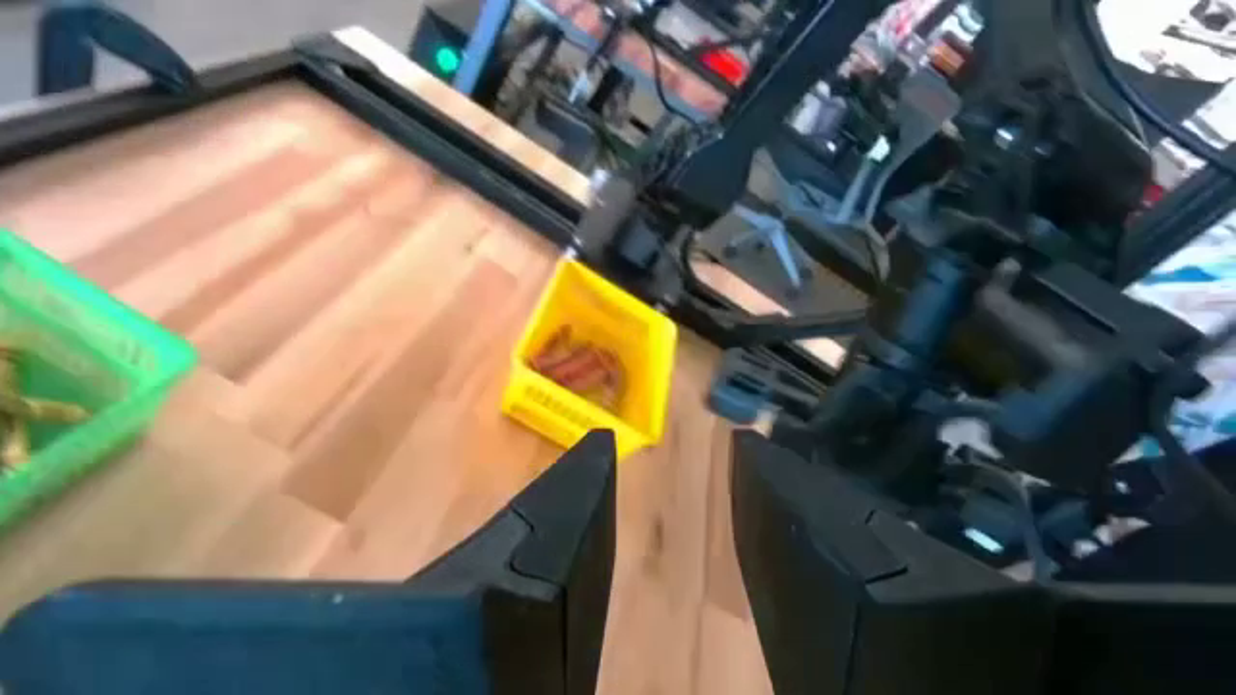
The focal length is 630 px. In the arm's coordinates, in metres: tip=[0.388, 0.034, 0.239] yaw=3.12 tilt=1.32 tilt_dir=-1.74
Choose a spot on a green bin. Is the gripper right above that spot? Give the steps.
Green bin: at (101, 358)
Where the gripper would land: below the picture
Error right in the picture ≈ -0.175 m
Error up in the picture ≈ 0.154 m
Picture right, in the arm's axes = (cos(yaw), sin(yaw)) = (cos(3.12), sin(3.12)) = (-1.000, 0.022)
Picture up, in the arm's axes = (-sin(yaw), cos(yaw)) = (-0.022, -1.000)
Move = error right * picture right + error up * picture up = -0.175 * (-1.000, 0.022) + 0.154 * (-0.022, -1.000) = (0.172, -0.158) m
Target = tip + move = (0.388, 0.034) + (0.172, -0.158) = (0.560, -0.124) m
Distance to move = sqrt(0.172^2 + (-0.158)^2) = 0.234 m
Lined up (within 0.02 m)? 0.234 >= 0.02, so no
